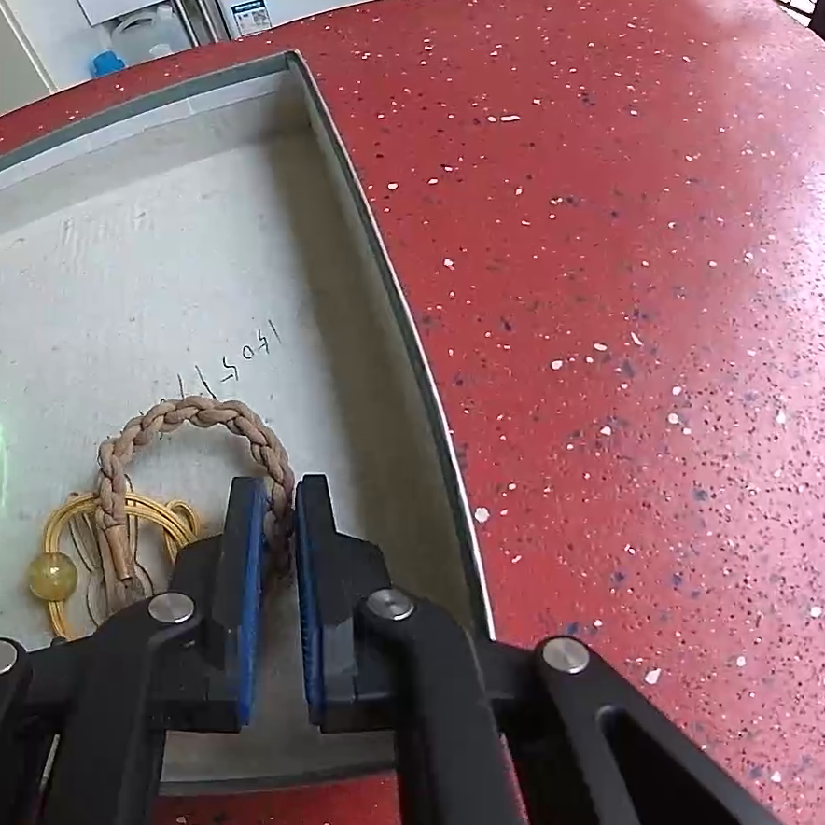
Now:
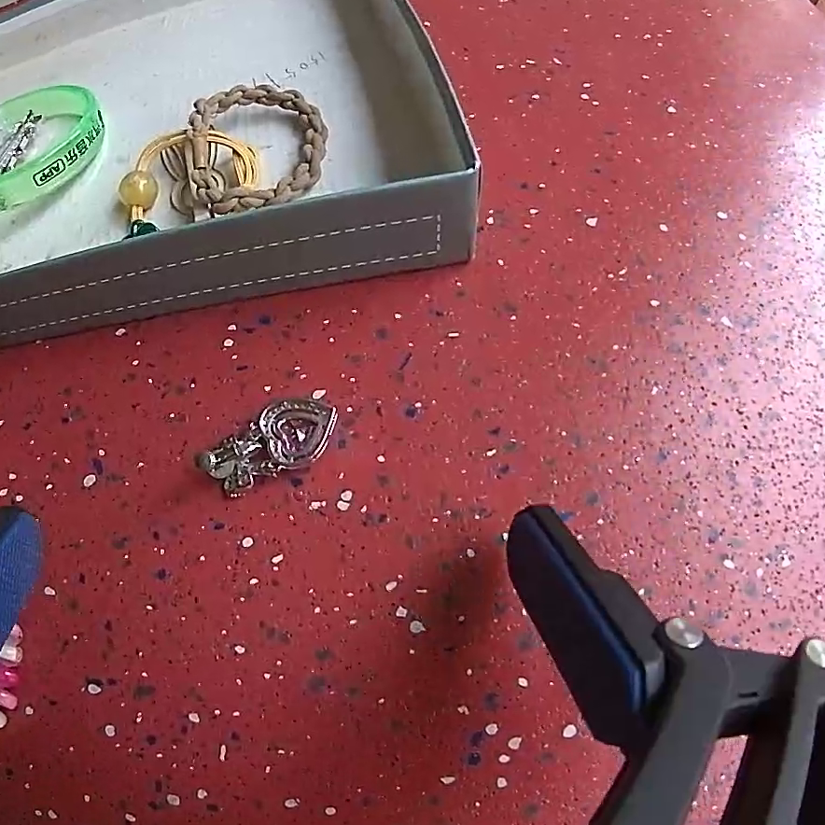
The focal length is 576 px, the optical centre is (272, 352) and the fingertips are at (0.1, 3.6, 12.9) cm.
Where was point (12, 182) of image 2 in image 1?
out of view
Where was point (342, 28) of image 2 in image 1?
[303, 271]
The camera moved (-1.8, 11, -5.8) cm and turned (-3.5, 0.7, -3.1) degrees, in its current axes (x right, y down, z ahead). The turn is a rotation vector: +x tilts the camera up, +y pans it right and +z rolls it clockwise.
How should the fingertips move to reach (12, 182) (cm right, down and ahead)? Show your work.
In image 1: out of view, so can't triangulate
Estimated depth ≈ 18.7 cm
Right of the camera ≈ -9.4 cm
Down from the camera ≈ -6.2 cm
Offset = (right, down, depth) - fingertips = (-9.4, -6.2, 18.7) - (0.1, 3.6, 12.9) = (-9.5, -9.8, 5.8) cm
Would closing now pinch that exact spot? no
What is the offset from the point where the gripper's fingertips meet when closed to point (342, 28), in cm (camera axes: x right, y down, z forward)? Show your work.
In image 1: (303, 271)
Lens distortion: too large to triangulate
Estimated depth ≈ 22.4 cm
Right of the camera ≈ 3.1 cm
Down from the camera ≈ -14.3 cm
Offset = (right, down, depth) - fingertips = (3.1, -14.3, 22.4) - (0.1, 3.6, 12.9) = (3.0, -17.9, 9.5) cm
Would closing now pinch that exact spot? no
